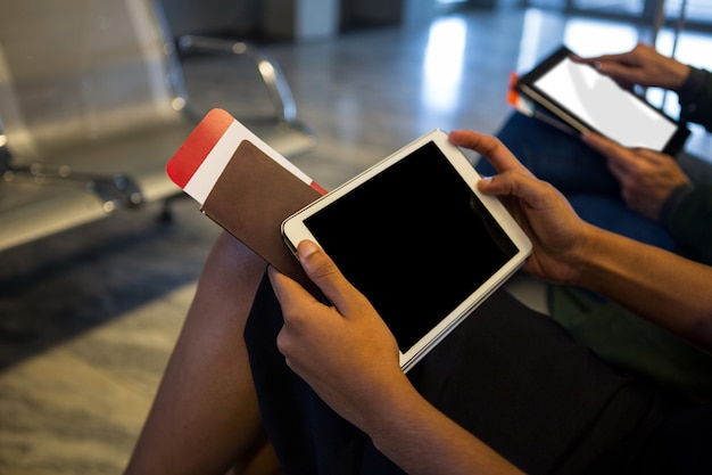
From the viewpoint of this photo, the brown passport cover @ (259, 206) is 0.78 metres away.
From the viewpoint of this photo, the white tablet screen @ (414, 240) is 0.84 metres away.
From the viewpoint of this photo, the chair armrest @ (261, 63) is 1.83 metres away.
